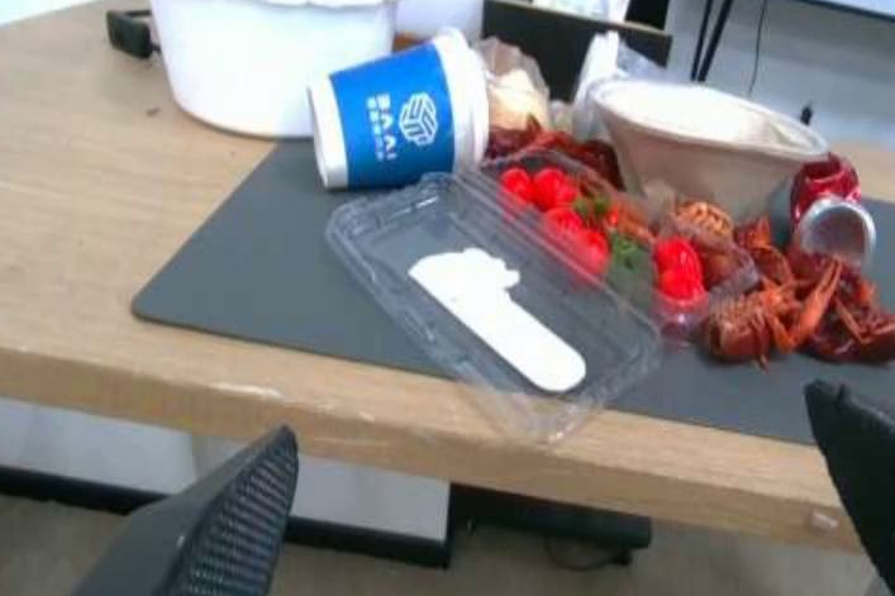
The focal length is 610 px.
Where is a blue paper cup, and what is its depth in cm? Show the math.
Pixel: (396, 119)
Edges: (314, 140), (486, 90)
Size in the image = √((486 − 314)² + (140 − 90)²) = 179 px
Real size ≈ 12.4 cm
Depth = focal length × real size ÷ size in the image = 610 × 12.4 ÷ 179 = 42.3 cm
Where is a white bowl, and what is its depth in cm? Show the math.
Pixel: (726, 151)
Edges: (603, 118), (793, 175)
Size in the image = √((793 − 603)² + (175 − 118)²) = 198 px
Real size ≈ 14.6 cm
Depth = focal length × real size ÷ size in the image = 610 × 14.6 ÷ 198 = 45.0 cm
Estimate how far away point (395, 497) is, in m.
1.13
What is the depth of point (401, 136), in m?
0.42
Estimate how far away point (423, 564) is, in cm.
118.6
